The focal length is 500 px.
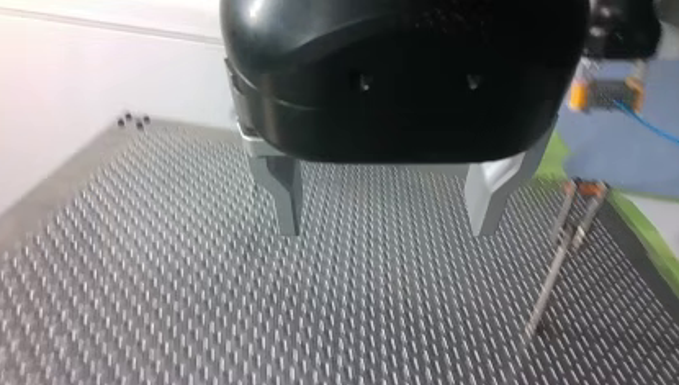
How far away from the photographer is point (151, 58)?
1.269m

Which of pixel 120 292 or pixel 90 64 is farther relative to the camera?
pixel 90 64

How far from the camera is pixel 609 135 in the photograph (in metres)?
1.051

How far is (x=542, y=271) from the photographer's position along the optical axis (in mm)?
604

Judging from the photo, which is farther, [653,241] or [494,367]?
[653,241]

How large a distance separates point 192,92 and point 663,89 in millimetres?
1140

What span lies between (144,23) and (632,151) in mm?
1154

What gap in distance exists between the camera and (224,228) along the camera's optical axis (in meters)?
0.602

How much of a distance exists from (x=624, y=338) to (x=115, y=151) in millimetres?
697

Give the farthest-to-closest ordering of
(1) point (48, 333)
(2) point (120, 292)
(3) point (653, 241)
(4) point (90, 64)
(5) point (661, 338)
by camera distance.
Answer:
1. (4) point (90, 64)
2. (3) point (653, 241)
3. (5) point (661, 338)
4. (2) point (120, 292)
5. (1) point (48, 333)

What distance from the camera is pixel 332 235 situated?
24.27 inches

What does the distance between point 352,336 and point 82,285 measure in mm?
266

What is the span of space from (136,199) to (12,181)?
109.4cm

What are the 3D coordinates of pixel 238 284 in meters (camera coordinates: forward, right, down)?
(0.515, -0.105, 0.095)

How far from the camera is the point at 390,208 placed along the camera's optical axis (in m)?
0.691

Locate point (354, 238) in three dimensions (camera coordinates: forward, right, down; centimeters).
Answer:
(61.7, 1.8, 5.7)

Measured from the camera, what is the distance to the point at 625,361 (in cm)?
48.3

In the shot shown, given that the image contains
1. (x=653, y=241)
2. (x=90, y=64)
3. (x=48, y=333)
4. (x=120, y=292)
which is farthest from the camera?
(x=90, y=64)

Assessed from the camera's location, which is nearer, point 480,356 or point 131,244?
point 480,356

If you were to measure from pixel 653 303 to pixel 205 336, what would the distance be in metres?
0.503

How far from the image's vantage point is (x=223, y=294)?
499 millimetres

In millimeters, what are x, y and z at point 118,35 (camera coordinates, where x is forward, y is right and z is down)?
(1248, -542, -385)

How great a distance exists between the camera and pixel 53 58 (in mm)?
1285
